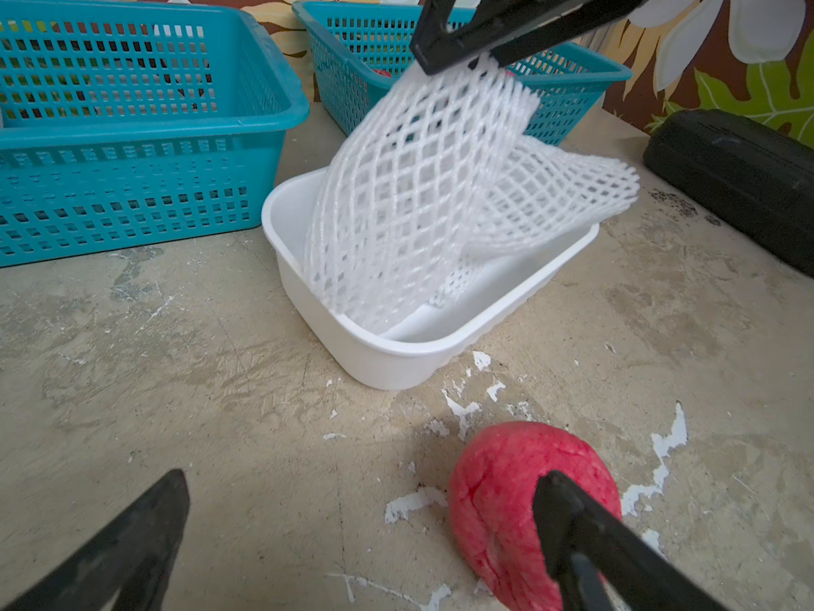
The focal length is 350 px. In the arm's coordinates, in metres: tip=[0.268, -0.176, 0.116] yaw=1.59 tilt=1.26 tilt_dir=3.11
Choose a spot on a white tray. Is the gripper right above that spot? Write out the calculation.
White tray: at (392, 359)
Where the gripper would land: (336, 569)
Gap right in the image: about 0.022 m
Gap up in the image: about 0.077 m
Image right, in the arm's axes = (cos(yaw), sin(yaw)) = (cos(1.59), sin(1.59)) = (-0.019, 1.000)
Image up, in the arm's axes = (-sin(yaw), cos(yaw)) = (-1.000, -0.019)
Move = gap right * image right + gap up * image up = 0.022 * (-0.019, 1.000) + 0.077 * (-1.000, -0.019) = (-0.077, 0.021) m
New position = tip + move = (0.268, -0.176) + (-0.077, 0.021) = (0.191, -0.155) m
Distance to move = sqrt((-0.077)^2 + 0.021^2) = 0.080 m
Lined up (within 0.02 m)? 0.080 >= 0.02, so no
